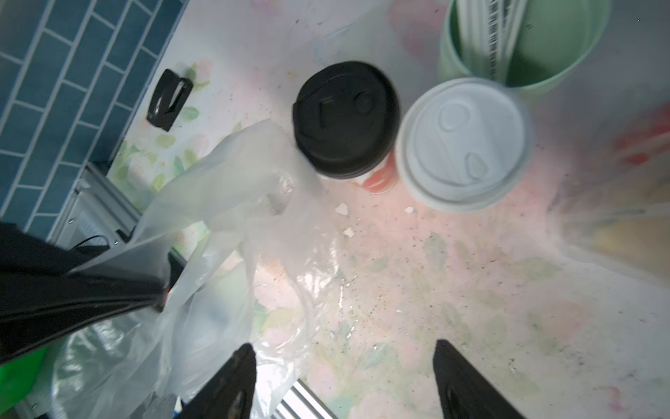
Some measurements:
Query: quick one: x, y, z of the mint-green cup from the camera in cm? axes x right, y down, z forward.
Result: (19.1, -15.1, 19.9)
